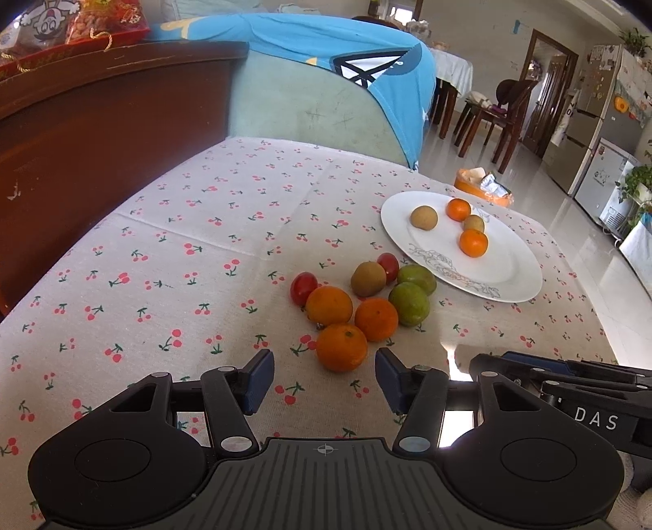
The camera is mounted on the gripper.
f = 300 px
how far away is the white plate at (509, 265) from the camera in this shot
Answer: Its depth is about 0.308 meters.
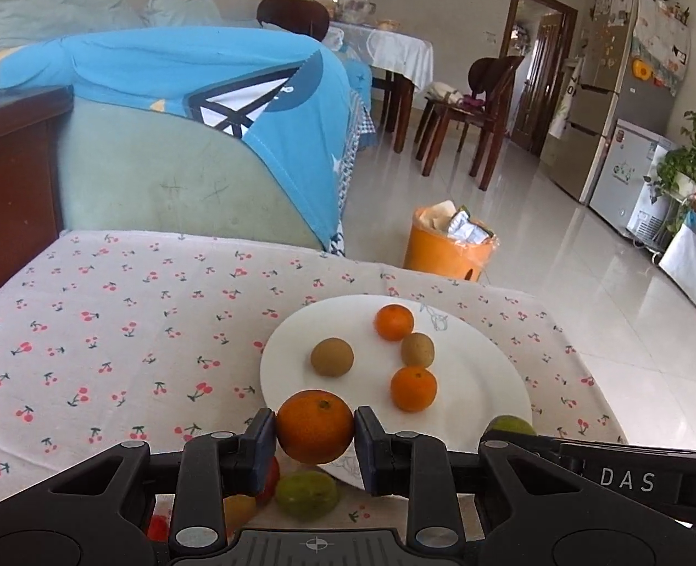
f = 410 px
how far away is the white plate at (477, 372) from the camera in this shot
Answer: Its depth is about 0.318 meters.
